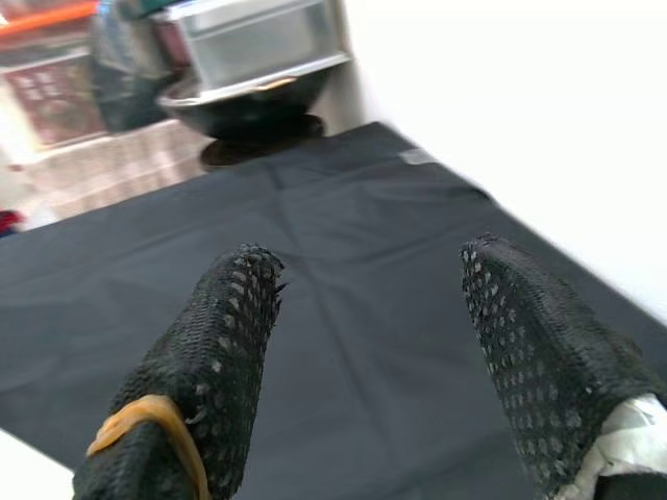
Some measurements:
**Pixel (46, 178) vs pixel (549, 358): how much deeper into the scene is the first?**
about 38.9in

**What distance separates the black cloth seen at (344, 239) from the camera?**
about 18.8in

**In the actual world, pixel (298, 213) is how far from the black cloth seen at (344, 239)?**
about 4.1in

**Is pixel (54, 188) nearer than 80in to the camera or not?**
yep

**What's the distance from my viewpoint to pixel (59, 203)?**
about 42.9in

